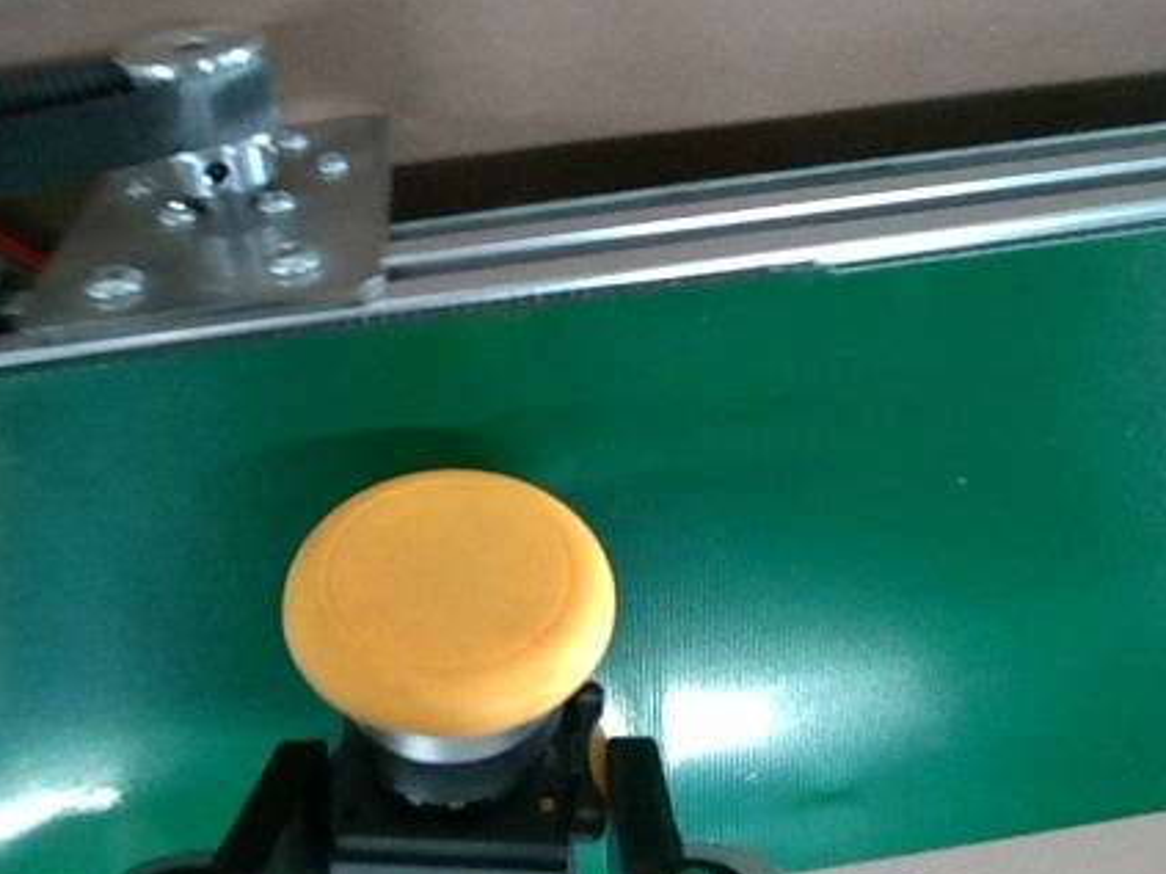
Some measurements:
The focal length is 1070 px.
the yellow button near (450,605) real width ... 3.8cm
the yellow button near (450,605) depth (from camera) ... 12.2cm
